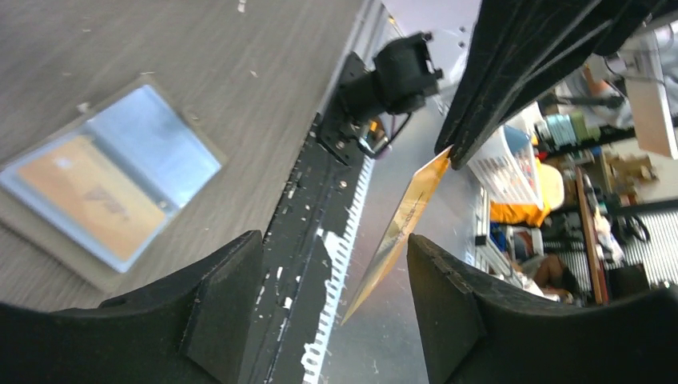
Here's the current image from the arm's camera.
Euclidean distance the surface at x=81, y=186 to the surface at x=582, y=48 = 30.4 cm
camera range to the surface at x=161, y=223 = 28.2 cm
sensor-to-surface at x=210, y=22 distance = 37.4 cm
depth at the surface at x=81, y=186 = 23.9 cm
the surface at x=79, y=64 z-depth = 27.1 cm
